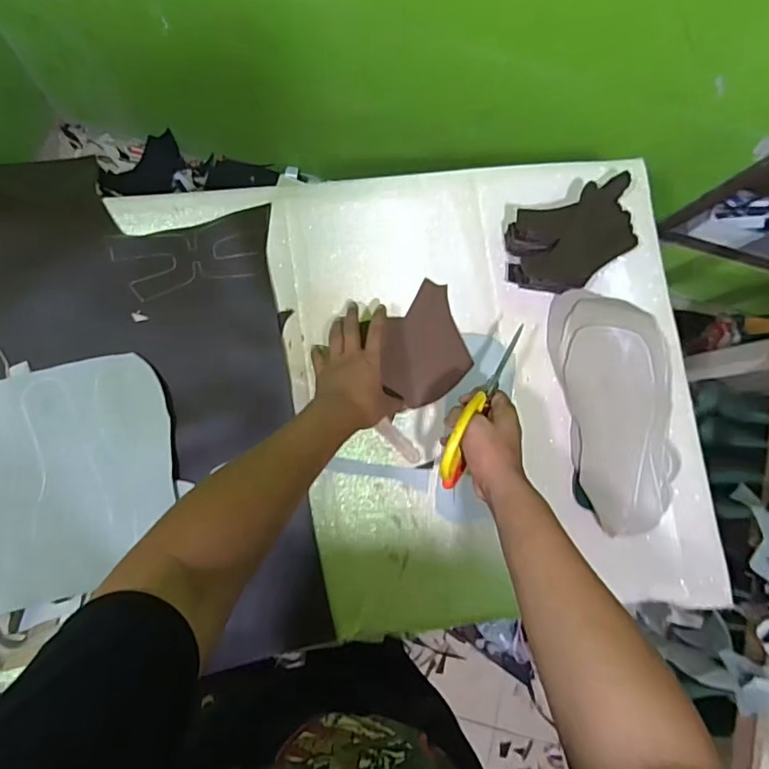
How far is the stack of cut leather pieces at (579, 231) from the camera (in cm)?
70.0
